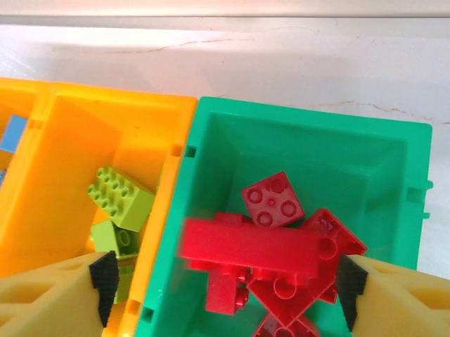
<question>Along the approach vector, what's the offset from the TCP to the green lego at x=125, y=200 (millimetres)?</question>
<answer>Looks like 103 millimetres.</answer>
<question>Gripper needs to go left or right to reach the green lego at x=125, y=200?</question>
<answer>Going by the photo, left.</answer>
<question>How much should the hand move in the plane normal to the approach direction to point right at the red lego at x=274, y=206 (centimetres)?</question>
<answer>You'd move 3.0 centimetres right and 2.7 centimetres down.</answer>
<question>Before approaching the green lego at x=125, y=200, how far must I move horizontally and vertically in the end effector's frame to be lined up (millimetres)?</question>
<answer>Go 76 millimetres left and 41 millimetres down.</answer>
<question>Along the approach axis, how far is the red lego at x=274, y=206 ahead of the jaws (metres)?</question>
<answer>0.075 metres or so.</answer>
